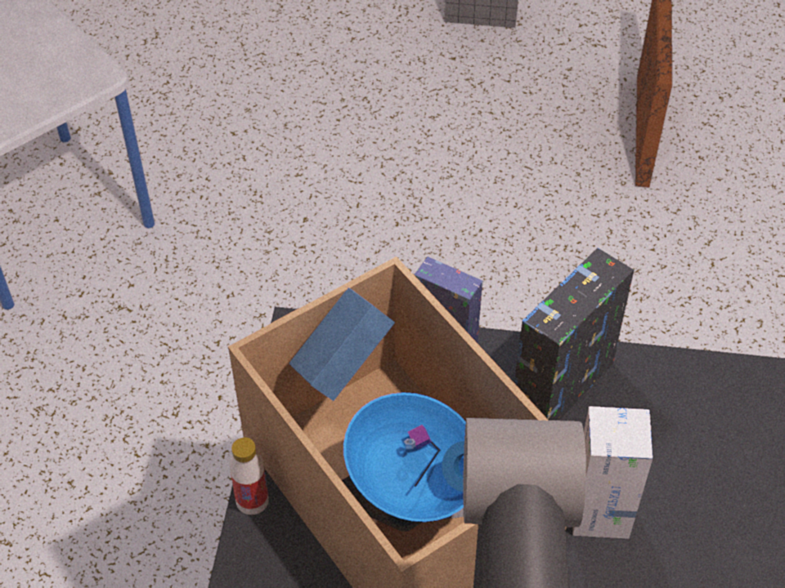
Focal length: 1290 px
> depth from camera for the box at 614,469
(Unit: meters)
about 1.57 m
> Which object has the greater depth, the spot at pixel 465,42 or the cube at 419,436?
the spot at pixel 465,42
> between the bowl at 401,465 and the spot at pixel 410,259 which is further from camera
the spot at pixel 410,259
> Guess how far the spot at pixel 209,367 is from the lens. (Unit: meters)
about 2.82 m
